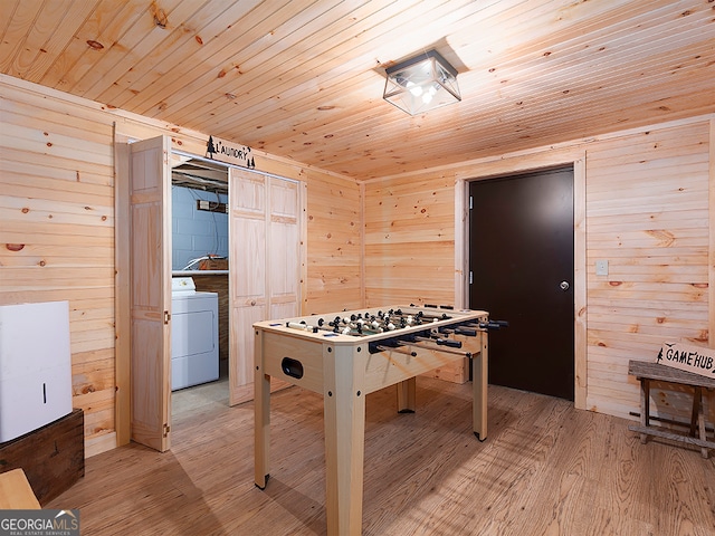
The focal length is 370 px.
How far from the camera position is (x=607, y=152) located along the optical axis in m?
3.02

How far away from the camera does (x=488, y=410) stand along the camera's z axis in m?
3.12

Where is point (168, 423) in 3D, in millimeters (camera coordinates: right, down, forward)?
(-1230, 1012, 2416)

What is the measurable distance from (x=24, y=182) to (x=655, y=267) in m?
4.24

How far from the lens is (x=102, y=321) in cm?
243

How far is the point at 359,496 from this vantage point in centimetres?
162

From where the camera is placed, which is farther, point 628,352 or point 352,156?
point 352,156

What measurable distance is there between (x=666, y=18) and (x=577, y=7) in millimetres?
424

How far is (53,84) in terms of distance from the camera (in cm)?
216

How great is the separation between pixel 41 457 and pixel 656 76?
3866mm

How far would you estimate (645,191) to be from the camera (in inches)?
112

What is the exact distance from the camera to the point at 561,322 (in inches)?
132

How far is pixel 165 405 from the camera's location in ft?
7.82

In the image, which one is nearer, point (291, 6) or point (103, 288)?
point (291, 6)

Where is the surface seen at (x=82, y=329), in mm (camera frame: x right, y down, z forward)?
(-1732, 390, 2340)

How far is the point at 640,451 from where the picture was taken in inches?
94.8

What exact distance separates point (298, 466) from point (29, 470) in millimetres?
1329

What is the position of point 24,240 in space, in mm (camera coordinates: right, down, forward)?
(-1905, -156, 2125)

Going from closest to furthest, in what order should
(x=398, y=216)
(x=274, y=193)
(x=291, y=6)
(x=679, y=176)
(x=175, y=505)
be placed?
(x=291, y=6)
(x=175, y=505)
(x=679, y=176)
(x=274, y=193)
(x=398, y=216)

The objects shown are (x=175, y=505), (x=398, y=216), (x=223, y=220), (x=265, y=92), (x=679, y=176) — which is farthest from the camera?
(x=223, y=220)

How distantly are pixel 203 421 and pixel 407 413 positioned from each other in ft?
5.29

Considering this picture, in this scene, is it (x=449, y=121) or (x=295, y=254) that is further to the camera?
(x=295, y=254)

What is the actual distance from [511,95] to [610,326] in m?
2.01
